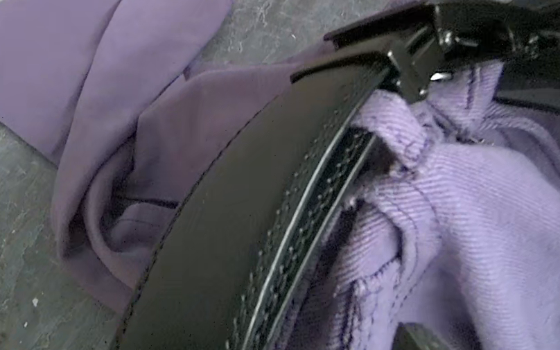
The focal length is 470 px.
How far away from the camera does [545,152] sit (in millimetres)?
171

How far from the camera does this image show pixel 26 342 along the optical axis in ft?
1.175

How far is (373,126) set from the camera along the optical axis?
11.4cm

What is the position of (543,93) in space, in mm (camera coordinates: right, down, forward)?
(82, -26, 161)

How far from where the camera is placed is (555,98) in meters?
0.162

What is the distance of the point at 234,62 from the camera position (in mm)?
499

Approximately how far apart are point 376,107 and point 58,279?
351mm

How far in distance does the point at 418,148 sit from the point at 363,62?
24 millimetres

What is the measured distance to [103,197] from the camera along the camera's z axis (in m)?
0.387

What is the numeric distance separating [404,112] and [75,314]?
0.340 metres

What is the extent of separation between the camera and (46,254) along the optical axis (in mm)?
388

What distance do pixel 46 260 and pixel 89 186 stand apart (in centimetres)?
6.8

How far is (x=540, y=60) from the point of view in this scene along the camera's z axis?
0.155 metres

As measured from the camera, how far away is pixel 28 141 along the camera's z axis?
0.426m

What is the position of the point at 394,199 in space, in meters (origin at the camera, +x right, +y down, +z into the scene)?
(0.026, 0.005, 0.117)

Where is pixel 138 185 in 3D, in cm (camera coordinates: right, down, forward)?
(-12.6, 0.8, 40.3)
